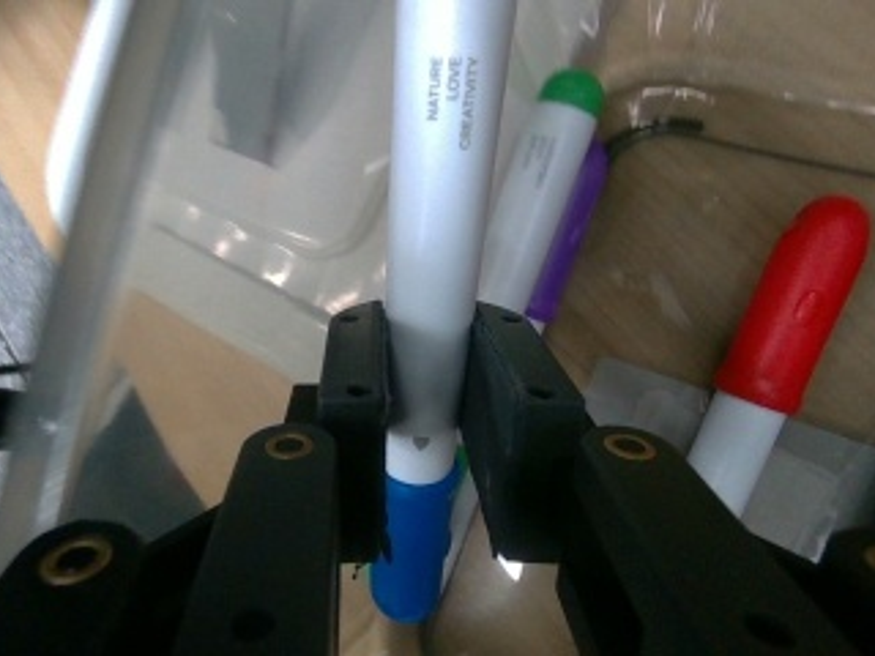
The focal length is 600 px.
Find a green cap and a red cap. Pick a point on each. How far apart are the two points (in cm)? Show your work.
Green cap: at (572, 91), depth ~ 13.1 cm
Red cap: at (791, 315), depth ~ 12.8 cm
Offset in the image plane ~ 6.8 cm
Depth offset = 13.1 - 12.8 = 0.3 cm
Straight-line distance = sqrt(offset in the image plane**2 + depth offset**2) = sqrt(6.8**2 + 0.3**2) = 6.8 cm
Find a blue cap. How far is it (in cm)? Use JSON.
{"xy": [414, 548], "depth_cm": 12.0}
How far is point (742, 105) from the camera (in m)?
0.147
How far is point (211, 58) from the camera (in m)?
0.186
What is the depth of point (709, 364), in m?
0.149
